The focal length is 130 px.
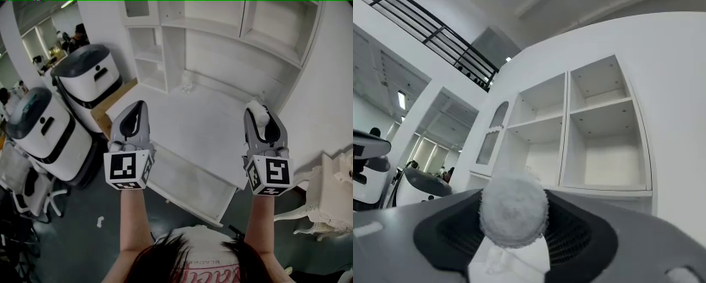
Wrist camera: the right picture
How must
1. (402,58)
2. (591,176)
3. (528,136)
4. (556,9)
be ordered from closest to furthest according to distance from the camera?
(591,176) → (528,136) → (402,58) → (556,9)

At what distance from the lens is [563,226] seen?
0.276 ft

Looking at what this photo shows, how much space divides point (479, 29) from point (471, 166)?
11.752 feet

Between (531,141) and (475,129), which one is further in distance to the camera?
(475,129)

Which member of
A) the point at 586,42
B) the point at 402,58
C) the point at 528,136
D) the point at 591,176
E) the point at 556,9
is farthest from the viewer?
the point at 556,9

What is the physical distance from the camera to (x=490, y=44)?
318.0 cm

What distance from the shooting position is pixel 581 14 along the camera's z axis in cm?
273.1

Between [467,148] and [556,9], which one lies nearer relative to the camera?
[467,148]

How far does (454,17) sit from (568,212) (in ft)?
12.815

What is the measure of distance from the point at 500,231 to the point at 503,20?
4.437 meters

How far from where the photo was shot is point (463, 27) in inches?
84.61

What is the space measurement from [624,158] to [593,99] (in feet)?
1.350

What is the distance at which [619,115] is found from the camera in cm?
47.3

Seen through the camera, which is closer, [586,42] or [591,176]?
[591,176]

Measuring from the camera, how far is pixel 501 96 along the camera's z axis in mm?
1748

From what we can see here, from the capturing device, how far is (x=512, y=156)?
814 mm

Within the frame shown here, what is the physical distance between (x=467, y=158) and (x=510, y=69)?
165.9 cm

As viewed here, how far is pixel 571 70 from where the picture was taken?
2.122 feet

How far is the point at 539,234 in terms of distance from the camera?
3.55 inches

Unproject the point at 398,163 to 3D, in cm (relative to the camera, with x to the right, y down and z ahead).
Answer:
(-163.6, 33.3, 118.5)

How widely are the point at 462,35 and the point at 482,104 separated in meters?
1.840

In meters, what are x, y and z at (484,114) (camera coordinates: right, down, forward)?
(-0.695, -0.413, 1.884)

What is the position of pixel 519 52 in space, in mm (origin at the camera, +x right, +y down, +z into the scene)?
(-253, -2673, 3357)
